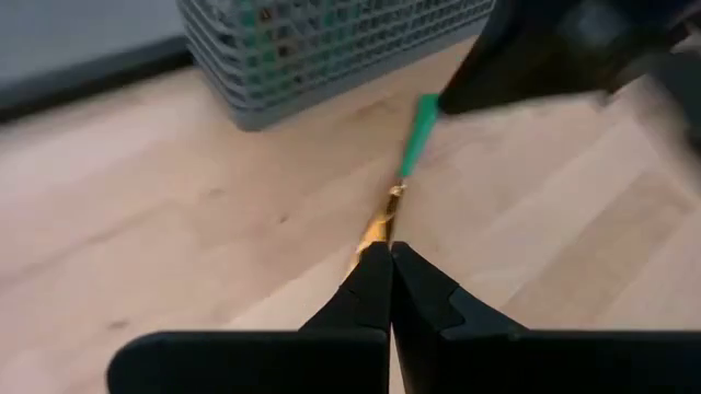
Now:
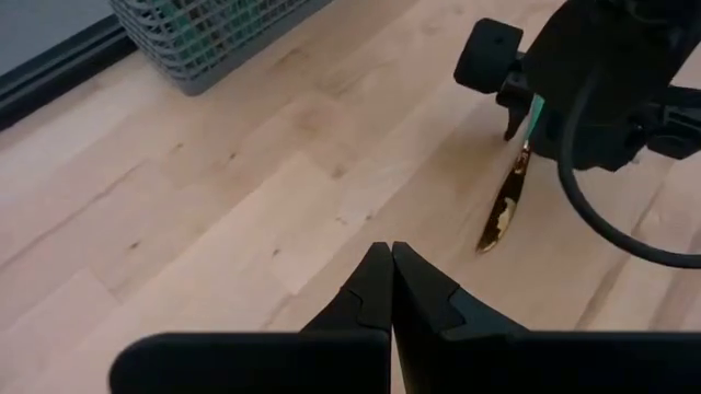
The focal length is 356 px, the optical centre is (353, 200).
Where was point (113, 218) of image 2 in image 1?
[103, 276]
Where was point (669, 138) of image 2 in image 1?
moved
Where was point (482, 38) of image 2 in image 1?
moved
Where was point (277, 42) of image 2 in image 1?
[361, 88]
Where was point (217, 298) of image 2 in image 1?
out of view
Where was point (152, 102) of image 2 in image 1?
[197, 129]
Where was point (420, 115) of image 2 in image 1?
[528, 210]
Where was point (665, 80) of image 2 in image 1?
moved
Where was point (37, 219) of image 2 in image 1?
out of view
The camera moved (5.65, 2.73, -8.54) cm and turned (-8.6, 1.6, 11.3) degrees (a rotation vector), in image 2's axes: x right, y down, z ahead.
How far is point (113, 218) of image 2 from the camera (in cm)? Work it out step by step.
Same point in image 1: (103, 276)
Lens distortion: small
Corrected for the turn = (103, 276) rotated by (8.6, -1.6, -11.3) degrees = (110, 270)
Parallax in y = 270 − 218 = 52 px
Pixels from centre = 270 − 200 = 70 px
Depth = (focal length × move down − pixels from centre × move ahead) ÷ parallax = (356 × 2.73 − 70 × (-8.54)) ÷ 52 = (971.88 − (-597.8)) ÷ 52 = 1569.68 ÷ 52 = 30.2 cm
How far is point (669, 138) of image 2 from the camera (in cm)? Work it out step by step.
Same point in image 1: it moved, so can't triangulate
Depth by eye ≈ 24.8 cm
